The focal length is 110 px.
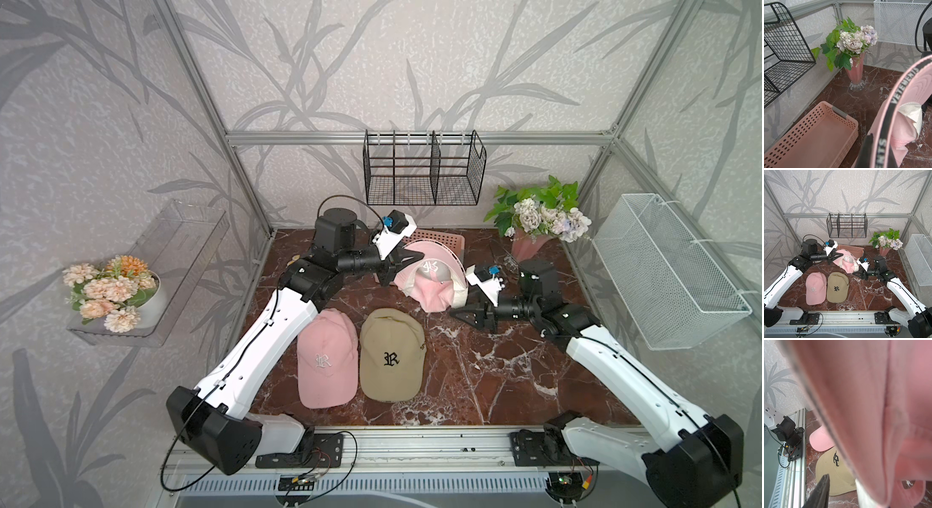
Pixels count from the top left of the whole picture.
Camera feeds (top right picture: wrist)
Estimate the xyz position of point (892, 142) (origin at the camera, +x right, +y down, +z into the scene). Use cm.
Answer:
(4.2, 5.2, 10.3)

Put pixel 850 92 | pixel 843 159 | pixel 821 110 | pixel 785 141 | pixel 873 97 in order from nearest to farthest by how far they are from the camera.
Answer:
pixel 843 159, pixel 785 141, pixel 821 110, pixel 873 97, pixel 850 92

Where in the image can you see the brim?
(921,85)

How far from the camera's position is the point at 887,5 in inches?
21.43

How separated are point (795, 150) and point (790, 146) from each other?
0.083ft

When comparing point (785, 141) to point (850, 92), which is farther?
point (850, 92)

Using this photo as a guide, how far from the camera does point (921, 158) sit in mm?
368

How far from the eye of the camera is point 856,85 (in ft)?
2.139

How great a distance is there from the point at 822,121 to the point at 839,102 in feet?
0.386

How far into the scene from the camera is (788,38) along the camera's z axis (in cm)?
51.5

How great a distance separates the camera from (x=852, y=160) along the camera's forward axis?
0.435 m

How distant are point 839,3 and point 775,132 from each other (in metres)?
0.693

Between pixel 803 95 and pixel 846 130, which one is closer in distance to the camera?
pixel 846 130

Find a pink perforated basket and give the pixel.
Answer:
[812,142]

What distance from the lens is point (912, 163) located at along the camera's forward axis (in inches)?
14.48

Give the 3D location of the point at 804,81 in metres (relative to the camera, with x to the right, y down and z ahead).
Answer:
(-0.214, -0.013, 0.668)

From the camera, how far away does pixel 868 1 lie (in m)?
0.581

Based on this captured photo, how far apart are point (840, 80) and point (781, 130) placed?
1.160 feet

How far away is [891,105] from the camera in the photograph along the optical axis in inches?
2.25
